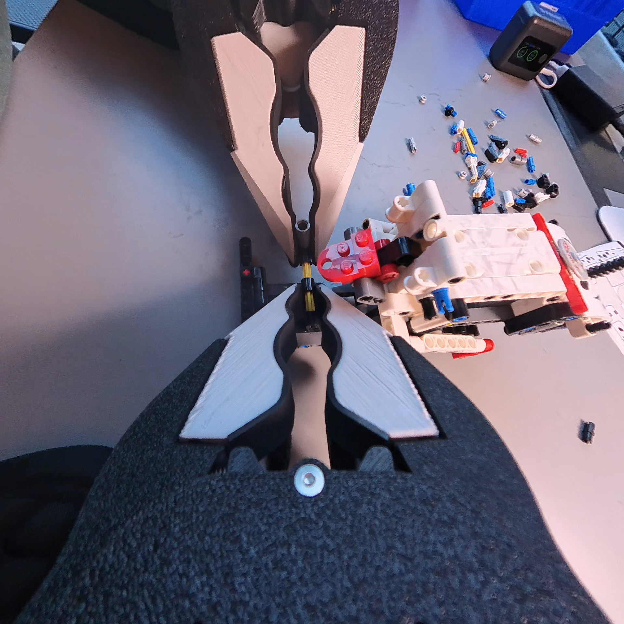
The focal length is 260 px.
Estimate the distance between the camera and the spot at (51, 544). 0.093 m.
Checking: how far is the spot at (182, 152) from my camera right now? 0.193 m.
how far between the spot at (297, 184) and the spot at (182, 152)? 0.086 m.
